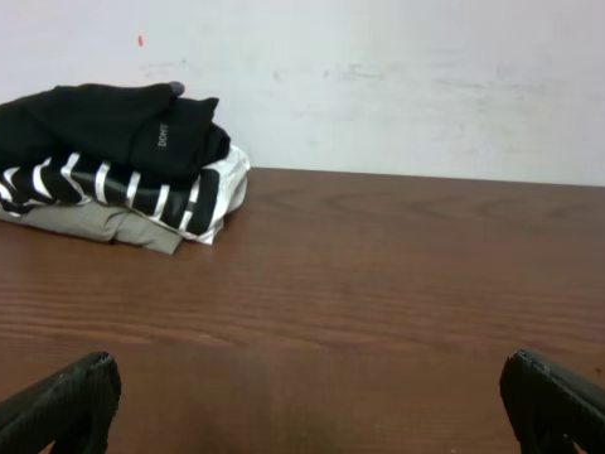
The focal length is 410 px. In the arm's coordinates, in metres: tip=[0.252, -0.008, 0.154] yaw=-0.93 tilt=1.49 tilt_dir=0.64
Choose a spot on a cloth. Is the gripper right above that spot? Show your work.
Cloth: pixel (90, 221)
Going straight down, the gripper lands: below the image
Offset right in the image ≈ -0.207 m
Offset up in the image ≈ 0.279 m
Image right, in the arm's axes = (cos(yaw), sin(yaw)) = (cos(-0.93), sin(-0.93)) = (0.598, -0.802)
Image up, in the arm's axes = (-sin(yaw), cos(yaw)) = (0.802, 0.598)
Move = offset right · image right + offset up · image up = -0.207 · (0.598, -0.802) + 0.279 · (0.802, 0.598) = (0.100, 0.333) m
Goal = tip + move = (0.252, -0.008) + (0.100, 0.333) = (0.352, 0.325) m
Length of the move = √(0.100² + 0.333²) = 0.348 m
Lined up (within 0.02 m)? 0.348 ≥ 0.02, so no
